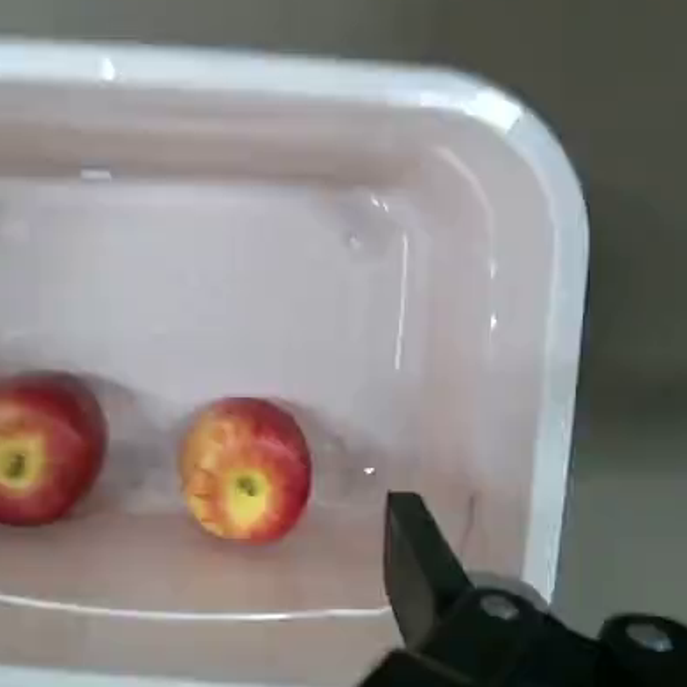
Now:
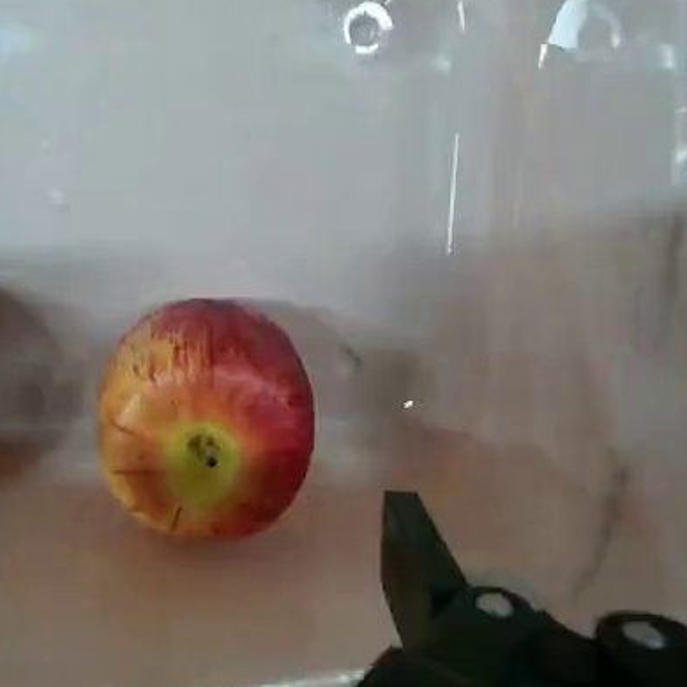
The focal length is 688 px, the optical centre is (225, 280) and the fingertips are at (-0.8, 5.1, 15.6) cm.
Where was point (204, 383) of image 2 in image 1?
[250, 446]
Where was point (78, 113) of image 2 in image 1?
[173, 280]
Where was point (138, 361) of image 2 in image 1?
[212, 431]
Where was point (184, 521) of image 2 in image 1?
[234, 529]
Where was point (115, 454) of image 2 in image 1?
[197, 485]
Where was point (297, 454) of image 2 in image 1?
[301, 493]
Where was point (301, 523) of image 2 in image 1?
[299, 539]
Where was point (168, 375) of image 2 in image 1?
[230, 440]
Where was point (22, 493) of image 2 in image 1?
[126, 511]
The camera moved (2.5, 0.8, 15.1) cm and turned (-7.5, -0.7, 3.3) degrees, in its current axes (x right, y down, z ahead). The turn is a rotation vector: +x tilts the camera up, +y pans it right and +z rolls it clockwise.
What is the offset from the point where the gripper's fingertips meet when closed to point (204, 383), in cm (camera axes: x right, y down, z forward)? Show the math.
Same point in image 1: (250, 446)
Lens distortion: small
Corrected for the turn = (250, 446) rotated by (7.5, 0.7, -3.3) degrees = (265, 351)
Parallax in x = 265 - 204 = 61 px
Pixels from centre = 265 - 225 = 40 px
Depth = (focal length * move right - pixels from centre * move ahead) / parallax = (688 * 2.5 - 40 * 15.1) / 61 = (1720 - 604) / 61 = 1116 / 61 = 18.3 cm
Right of the camera = (x - centre x) * depth / focal length = (204 - 225) * 18.3 / 688 = -0.6 cm
Down from the camera = (y - centre y) * depth / focal length = (383 - 280) * 18.3 / 688 = 2.7 cm
Offset = (right, down, depth) - fingertips = (-0.6, 2.7, 18.3) - (-0.8, 5.1, 15.6) = (0.2, -2.4, 2.7) cm
Between the fingers? no
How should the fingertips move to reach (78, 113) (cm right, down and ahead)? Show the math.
Same point in image 1: (173, 280)
Lens distortion: small
Corrected for the turn = (173, 280) rotated by (7.5, 0.7, -3.3) degrees = (179, 192)
Parallax in x = 179 - 78 = 101 px
Pixels from centre = 179 - 225 = -46 px
Depth = (focal length * move right - pixels from centre * move ahead) / parallax = (688 * 2.5 - (-46) * 15.1) / 101 = (1720 - (-694.6)) / 101 = 2414.6 / 101 = 23.9 cm
Right of the camera = (x - centre x) * depth / focal length = (78 - 225) * 23.9 / 688 = -5.1 cm
Down from the camera = (y - centre y) * depth / focal length = (113 - 280) * 23.9 / 688 = -5.8 cm
Offset = (right, down, depth) - fingertips = (-5.1, -5.8, 23.9) - (-0.8, 5.1, 15.6) = (-4.3, -10.9, 8.3) cm
Between the fingers? no
